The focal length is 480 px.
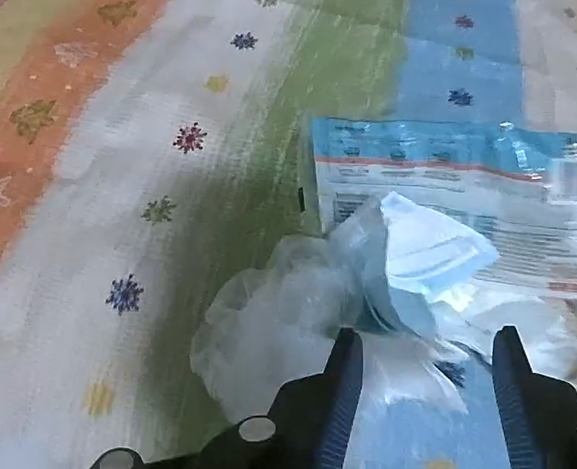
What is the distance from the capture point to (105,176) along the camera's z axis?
298 mm

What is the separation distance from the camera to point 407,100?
0.362 metres

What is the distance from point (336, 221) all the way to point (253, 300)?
0.087 meters

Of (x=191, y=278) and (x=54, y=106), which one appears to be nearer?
(x=191, y=278)

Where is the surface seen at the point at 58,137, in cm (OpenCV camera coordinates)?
(-16.9, -6.5, 31.0)

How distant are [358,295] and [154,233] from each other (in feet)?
0.430

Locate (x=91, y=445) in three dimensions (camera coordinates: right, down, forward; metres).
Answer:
(-0.111, 0.107, 0.221)

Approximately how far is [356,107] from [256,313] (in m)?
0.205

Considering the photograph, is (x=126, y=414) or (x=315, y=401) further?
(x=126, y=414)

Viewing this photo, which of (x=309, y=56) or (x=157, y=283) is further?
(x=309, y=56)

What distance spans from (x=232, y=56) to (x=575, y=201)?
0.278m

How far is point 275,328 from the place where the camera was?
20.3 centimetres

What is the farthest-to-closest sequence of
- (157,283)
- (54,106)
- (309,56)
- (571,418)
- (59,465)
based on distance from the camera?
1. (309,56)
2. (54,106)
3. (157,283)
4. (59,465)
5. (571,418)

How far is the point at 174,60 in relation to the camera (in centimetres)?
35.7

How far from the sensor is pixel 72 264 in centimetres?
26.8

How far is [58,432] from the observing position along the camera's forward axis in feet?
0.726

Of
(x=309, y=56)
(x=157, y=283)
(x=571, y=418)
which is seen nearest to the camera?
(x=571, y=418)

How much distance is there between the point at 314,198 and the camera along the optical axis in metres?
0.307

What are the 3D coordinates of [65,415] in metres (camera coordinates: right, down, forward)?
(-0.127, 0.094, 0.226)

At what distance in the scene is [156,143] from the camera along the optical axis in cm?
31.6

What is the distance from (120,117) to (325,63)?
16.8 centimetres

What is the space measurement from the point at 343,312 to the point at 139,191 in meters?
0.156

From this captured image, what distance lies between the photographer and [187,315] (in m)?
0.261
